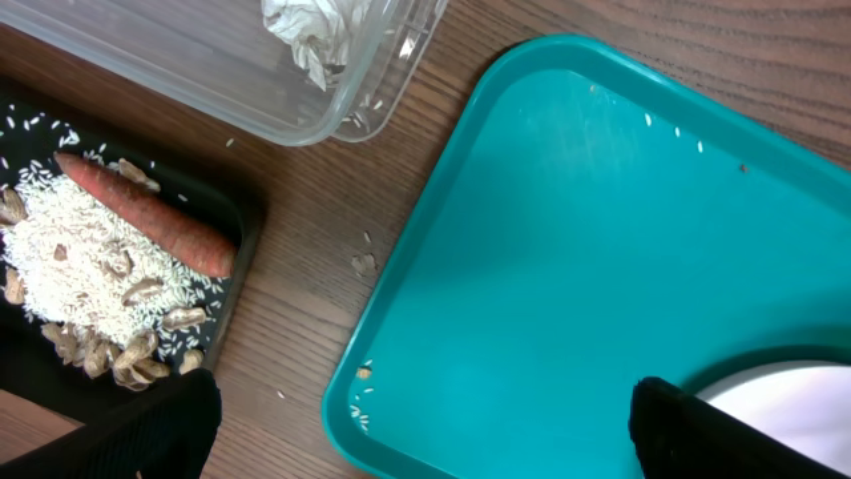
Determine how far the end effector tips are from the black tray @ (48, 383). Around 13.8 in to the black tray @ (48, 383).
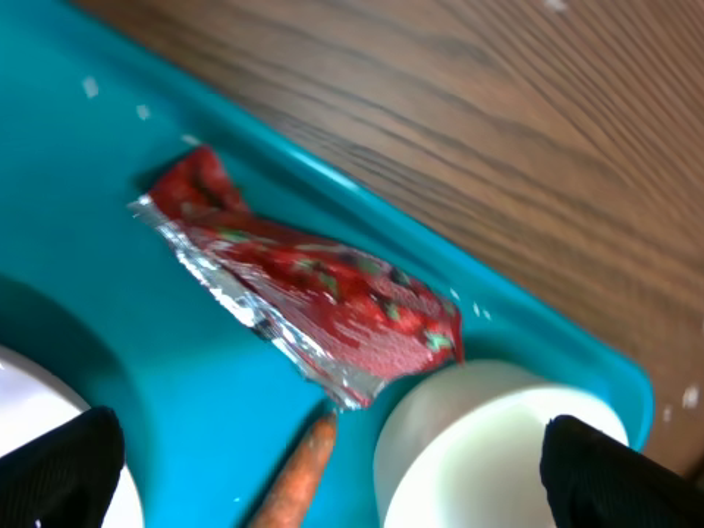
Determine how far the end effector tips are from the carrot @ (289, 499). Around 5.4 in to the carrot @ (289, 499).
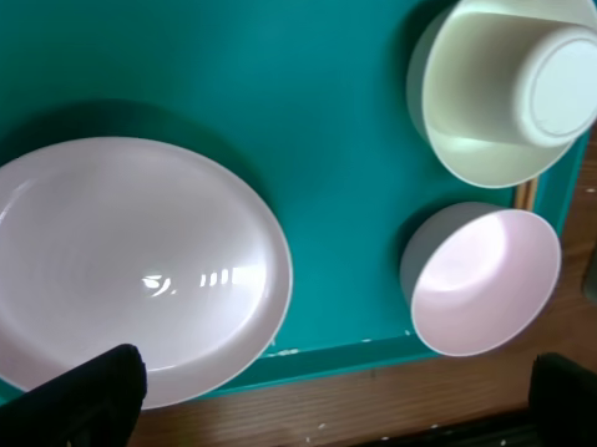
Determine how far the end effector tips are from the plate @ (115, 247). Around 8.0 in to the plate @ (115, 247).
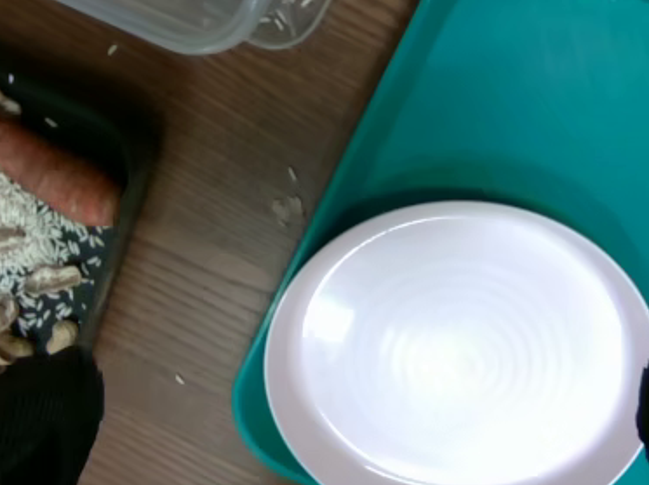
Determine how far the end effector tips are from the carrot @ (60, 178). Around 8.3 in to the carrot @ (60, 178).
